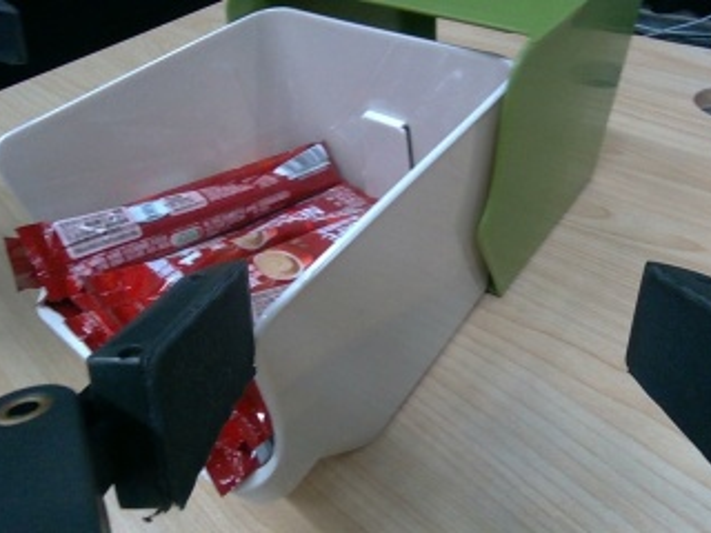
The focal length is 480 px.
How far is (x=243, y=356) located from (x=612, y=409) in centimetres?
16.9

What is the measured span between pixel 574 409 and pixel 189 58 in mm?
216

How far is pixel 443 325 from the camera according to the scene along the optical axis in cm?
20.3

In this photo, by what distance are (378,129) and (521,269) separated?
0.330 feet

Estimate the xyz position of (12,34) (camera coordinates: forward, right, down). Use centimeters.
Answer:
(22.2, -14.9, -10.2)

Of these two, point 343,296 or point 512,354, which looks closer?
point 343,296

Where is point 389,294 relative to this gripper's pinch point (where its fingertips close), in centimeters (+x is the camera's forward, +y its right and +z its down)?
(3.1, -0.7, 0.2)

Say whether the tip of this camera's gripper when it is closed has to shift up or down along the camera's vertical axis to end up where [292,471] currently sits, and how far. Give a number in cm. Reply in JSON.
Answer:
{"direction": "down", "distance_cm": 5.1}

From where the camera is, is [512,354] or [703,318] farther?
[512,354]

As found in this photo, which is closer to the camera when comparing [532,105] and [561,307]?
[532,105]

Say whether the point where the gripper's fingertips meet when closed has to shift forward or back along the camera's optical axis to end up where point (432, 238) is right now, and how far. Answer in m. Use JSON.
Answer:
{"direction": "forward", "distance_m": 0.043}

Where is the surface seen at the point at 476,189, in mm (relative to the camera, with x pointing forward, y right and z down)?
(164, 42, -27)

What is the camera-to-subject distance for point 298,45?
0.224m

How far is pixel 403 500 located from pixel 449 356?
66 millimetres

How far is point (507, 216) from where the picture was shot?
7.50 inches

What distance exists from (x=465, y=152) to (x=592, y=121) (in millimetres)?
128

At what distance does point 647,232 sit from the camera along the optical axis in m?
0.256

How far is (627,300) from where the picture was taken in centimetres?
22.7

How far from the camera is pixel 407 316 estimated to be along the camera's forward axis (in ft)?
0.546

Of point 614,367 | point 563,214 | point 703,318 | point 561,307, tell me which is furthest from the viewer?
point 563,214

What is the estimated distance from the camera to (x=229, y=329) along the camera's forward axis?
0.082m

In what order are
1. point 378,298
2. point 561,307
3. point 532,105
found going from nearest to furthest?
1. point 378,298
2. point 532,105
3. point 561,307

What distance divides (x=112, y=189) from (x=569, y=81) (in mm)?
188

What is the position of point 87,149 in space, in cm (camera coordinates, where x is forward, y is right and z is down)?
(19.0, -10.1, -4.4)

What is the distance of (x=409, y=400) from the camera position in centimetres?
20.7

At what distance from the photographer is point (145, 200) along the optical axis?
0.199 metres

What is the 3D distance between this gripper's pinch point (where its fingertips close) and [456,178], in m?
0.052
